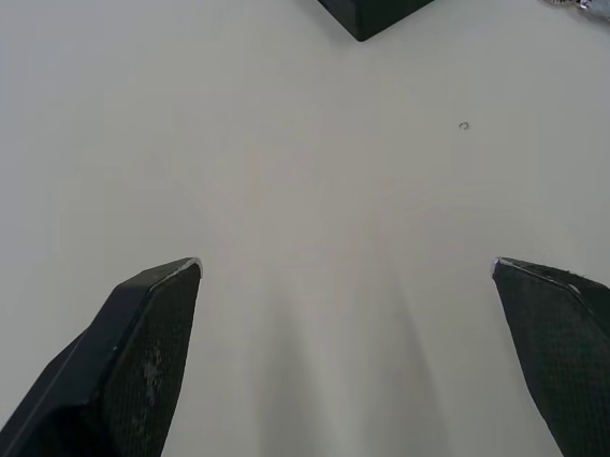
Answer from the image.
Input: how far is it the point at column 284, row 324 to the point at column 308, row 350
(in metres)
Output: 0.012 m
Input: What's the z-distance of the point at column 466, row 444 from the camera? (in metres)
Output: 0.118 m
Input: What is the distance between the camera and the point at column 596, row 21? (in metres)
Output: 0.174 m
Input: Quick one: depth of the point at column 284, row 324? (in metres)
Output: 0.144 m
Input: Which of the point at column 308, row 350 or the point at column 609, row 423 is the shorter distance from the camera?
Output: the point at column 609, row 423
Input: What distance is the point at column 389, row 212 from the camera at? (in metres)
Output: 0.153 m
